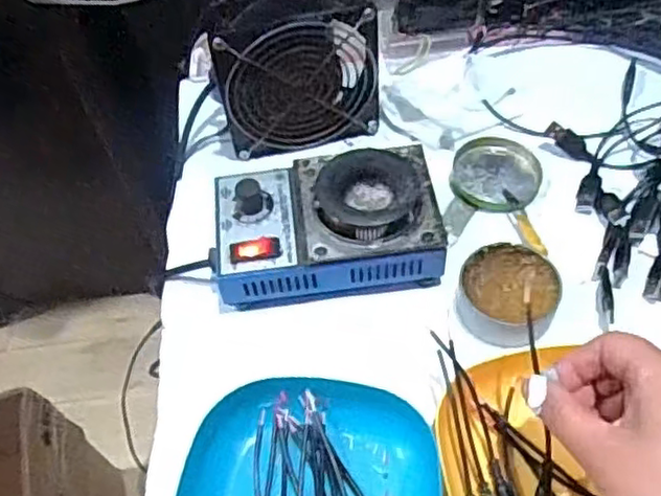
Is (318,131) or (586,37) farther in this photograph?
(586,37)

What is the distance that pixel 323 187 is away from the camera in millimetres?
459

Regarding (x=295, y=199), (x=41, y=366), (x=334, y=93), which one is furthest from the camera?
(x=41, y=366)

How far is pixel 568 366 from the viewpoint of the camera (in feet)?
1.15

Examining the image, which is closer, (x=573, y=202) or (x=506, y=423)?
(x=506, y=423)

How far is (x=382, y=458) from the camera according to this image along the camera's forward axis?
403 millimetres

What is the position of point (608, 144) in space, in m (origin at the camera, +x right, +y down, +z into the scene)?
(0.213, -0.079, 0.532)

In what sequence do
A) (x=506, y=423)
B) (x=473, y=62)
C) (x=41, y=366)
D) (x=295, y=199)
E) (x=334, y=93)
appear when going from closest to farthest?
1. (x=506, y=423)
2. (x=295, y=199)
3. (x=334, y=93)
4. (x=473, y=62)
5. (x=41, y=366)

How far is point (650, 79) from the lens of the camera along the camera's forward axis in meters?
0.58

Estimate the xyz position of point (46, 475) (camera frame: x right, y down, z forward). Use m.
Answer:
(-0.285, 0.228, 0.699)

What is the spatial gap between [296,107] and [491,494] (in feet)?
1.01

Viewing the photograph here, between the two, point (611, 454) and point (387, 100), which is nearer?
point (611, 454)

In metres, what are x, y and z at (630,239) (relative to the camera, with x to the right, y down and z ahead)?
(0.207, -0.006, 0.481)

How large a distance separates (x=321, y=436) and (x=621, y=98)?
0.37 meters

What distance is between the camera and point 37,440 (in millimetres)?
707

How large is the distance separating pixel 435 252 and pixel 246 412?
0.518 feet

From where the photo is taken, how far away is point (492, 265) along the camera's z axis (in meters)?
0.46

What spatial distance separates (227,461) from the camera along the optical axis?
0.40 m

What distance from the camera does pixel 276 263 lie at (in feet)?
1.47

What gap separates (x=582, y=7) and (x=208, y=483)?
500mm

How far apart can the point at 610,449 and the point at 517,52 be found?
16.14 inches

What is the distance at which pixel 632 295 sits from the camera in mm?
460

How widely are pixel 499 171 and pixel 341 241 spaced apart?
152 millimetres
